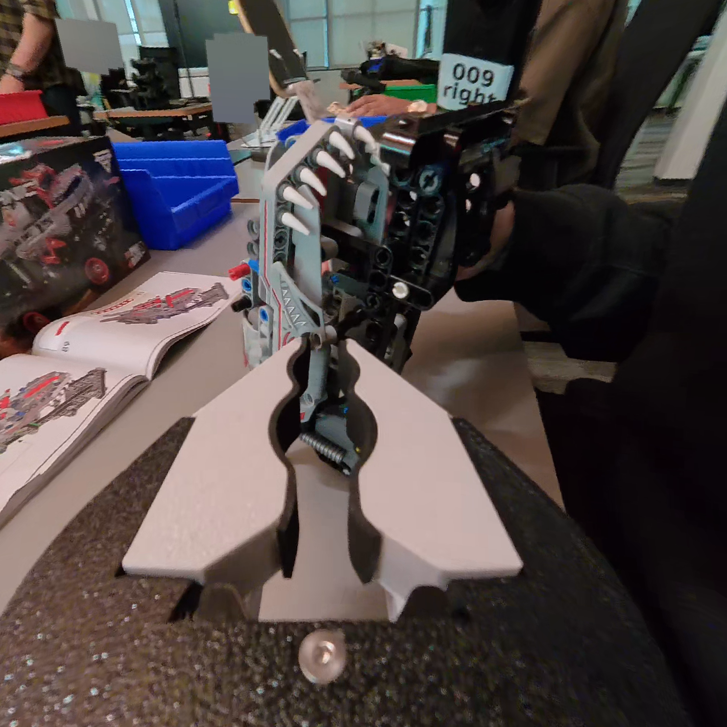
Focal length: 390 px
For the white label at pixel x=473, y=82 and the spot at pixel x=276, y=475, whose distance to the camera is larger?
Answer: white label at pixel x=473, y=82
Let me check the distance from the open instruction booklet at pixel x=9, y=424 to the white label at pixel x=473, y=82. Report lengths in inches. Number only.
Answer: 14.5
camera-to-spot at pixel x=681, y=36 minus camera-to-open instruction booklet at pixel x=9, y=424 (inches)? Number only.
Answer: 28.1
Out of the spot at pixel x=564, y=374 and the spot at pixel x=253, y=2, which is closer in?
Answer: spot at pixel x=253, y=2
